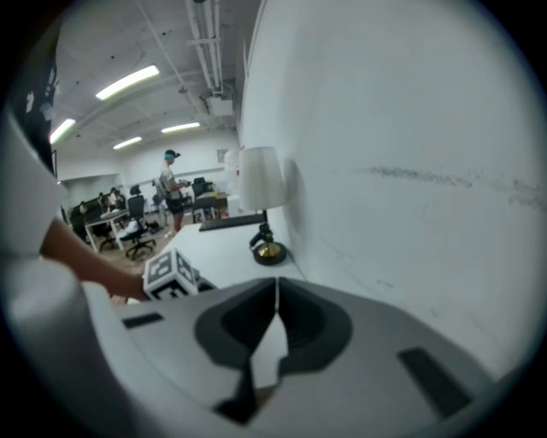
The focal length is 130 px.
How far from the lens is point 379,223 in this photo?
0.442ft

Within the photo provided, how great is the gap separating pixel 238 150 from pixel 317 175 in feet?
4.039

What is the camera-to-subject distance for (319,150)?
227mm

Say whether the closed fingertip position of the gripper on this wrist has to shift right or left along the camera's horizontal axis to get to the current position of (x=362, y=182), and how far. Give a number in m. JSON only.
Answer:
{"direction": "right", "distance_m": 0.119}

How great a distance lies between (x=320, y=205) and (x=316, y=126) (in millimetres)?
160

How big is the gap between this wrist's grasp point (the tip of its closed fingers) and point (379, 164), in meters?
0.169

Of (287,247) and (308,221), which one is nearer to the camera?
(308,221)

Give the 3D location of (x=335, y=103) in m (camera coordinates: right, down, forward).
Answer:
(0.090, -0.178, 0.155)

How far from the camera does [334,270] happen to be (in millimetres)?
234

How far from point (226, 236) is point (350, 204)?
2.112ft

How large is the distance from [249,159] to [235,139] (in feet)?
18.163

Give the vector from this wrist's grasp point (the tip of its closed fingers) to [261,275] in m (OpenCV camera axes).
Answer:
(-0.048, 0.143, 0.299)

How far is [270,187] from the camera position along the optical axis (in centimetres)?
34.9

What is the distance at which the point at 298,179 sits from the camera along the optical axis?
332 millimetres

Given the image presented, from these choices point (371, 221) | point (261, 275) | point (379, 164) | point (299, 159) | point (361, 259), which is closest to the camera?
point (379, 164)

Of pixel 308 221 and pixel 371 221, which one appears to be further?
pixel 308 221

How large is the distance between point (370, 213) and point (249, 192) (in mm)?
293

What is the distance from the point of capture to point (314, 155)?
9.68 inches

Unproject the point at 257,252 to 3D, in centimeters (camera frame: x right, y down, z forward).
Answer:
(-8.1, 14.2, 49.0)

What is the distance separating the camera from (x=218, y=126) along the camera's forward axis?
3.996 metres

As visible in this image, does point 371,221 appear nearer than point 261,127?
Yes

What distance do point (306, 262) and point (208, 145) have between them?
581.0cm

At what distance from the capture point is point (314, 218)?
0.949 ft

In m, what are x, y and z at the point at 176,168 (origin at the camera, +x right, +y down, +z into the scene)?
(-4.169, -1.948, 4.271)

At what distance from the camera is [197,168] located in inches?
179.49

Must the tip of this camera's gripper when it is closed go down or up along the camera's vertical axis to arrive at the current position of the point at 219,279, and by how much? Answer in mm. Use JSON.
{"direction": "down", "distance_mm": 160}

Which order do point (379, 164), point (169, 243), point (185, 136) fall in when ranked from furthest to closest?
point (185, 136) > point (169, 243) > point (379, 164)
